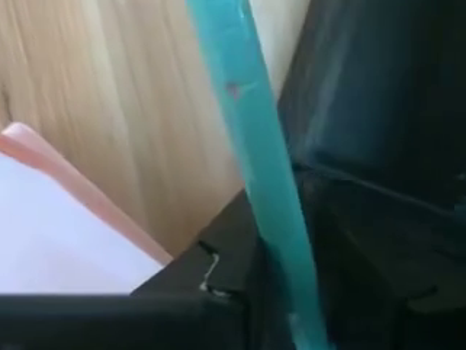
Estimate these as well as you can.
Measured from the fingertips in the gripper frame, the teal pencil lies 11 mm to the left, 35 mm up and 35 mm back.
